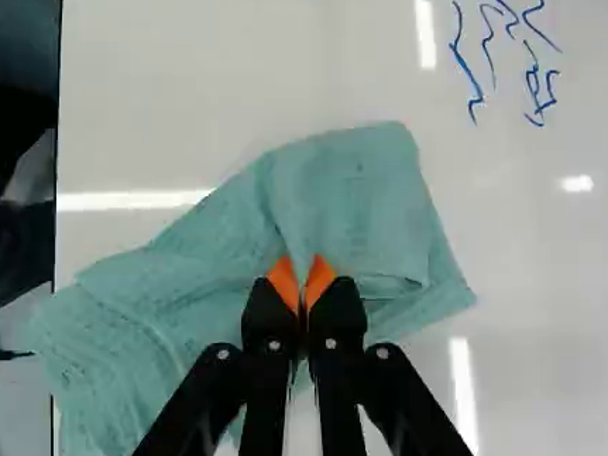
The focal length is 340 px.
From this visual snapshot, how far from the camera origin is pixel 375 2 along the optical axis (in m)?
0.239

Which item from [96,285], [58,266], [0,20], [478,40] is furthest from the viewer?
[0,20]

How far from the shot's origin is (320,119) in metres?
0.230

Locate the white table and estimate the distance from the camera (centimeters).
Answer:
[597, 325], 22.8 centimeters

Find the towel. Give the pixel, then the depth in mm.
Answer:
(350, 189), 205 mm

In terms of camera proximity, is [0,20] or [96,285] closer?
[96,285]

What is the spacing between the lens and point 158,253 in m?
0.198

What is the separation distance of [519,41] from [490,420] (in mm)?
263

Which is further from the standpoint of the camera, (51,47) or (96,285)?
(51,47)

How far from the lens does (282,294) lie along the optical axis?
14.4cm

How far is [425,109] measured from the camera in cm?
23.4

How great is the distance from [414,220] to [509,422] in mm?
144

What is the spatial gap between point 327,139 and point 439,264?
10.4 centimetres

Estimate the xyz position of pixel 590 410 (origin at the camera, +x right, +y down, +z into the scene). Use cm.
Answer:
(18.6, 11.8, 22.4)

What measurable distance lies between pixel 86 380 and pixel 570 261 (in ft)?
1.023

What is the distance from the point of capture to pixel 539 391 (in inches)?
8.77

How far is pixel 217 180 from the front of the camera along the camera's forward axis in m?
0.223

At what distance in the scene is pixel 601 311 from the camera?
9.02 inches

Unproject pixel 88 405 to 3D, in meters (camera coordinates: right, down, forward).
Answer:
(-0.121, 0.099, 0.191)
